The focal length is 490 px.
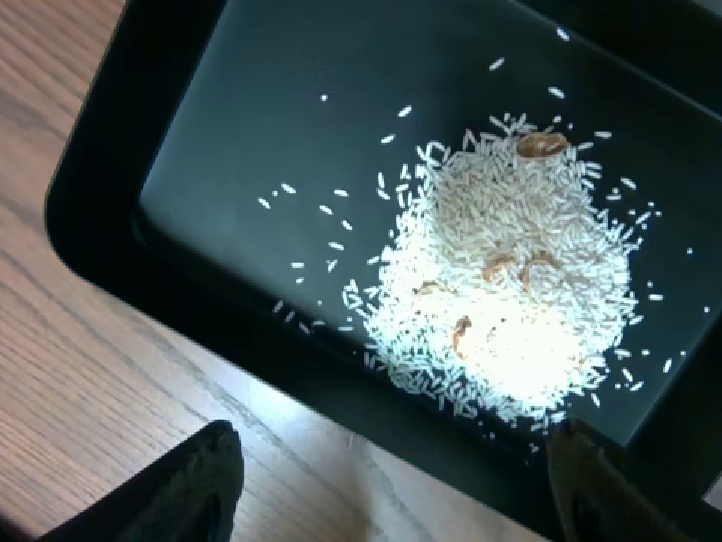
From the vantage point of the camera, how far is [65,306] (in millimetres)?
243

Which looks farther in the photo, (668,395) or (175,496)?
(668,395)

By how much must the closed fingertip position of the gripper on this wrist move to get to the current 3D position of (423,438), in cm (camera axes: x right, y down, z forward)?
(2.1, 3.6, 10.8)

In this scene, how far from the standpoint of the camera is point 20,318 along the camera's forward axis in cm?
24.7

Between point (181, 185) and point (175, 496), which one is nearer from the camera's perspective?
point (175, 496)

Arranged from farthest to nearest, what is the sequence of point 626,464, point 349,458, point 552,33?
point 349,458
point 552,33
point 626,464

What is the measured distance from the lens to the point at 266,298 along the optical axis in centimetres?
22.6

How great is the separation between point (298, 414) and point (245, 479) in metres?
0.04

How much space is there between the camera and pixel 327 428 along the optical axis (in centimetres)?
23.5

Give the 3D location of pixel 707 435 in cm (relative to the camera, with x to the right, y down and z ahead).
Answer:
(13.4, 6.4, 17.9)

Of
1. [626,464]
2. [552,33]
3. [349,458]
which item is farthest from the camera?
[349,458]

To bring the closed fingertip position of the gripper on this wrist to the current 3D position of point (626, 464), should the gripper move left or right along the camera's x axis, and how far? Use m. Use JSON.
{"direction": "right", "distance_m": 0.033}

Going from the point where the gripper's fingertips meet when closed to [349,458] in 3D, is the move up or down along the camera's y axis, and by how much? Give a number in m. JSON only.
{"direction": "down", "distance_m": 0.056}

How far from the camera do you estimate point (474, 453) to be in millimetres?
211

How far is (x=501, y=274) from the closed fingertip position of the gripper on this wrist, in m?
0.12

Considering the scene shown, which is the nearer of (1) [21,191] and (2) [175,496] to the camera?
(2) [175,496]

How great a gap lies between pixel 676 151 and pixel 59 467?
0.33 m

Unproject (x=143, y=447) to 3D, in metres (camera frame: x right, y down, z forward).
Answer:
(-0.108, 0.088, 0.249)

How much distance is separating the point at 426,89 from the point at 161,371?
0.587 feet

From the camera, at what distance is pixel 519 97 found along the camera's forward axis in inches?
7.78

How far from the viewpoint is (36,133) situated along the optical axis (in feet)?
0.76

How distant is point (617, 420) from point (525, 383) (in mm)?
46

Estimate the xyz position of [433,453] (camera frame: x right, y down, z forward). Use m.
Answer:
(0.030, 0.074, 0.196)

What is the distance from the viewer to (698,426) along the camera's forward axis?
0.606 ft

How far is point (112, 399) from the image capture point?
0.25m

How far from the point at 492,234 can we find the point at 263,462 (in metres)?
0.15

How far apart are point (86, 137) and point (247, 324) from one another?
0.313ft
